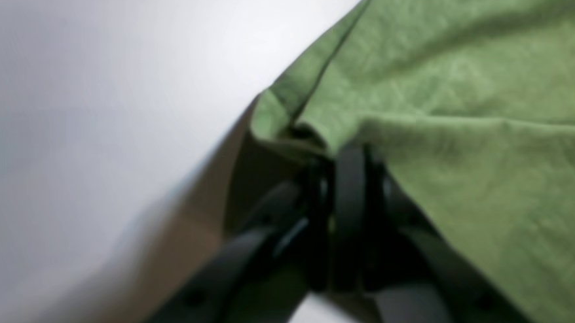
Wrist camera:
point [103, 132] distance to camera: 142mm
shallower of point [365, 97] and point [40, 68]: point [40, 68]
estimated depth of point [73, 244]: 135mm
farther from camera (point [275, 38] vs point [110, 223]): point [275, 38]
distance between point [103, 132] and point [40, 68]: 27mm
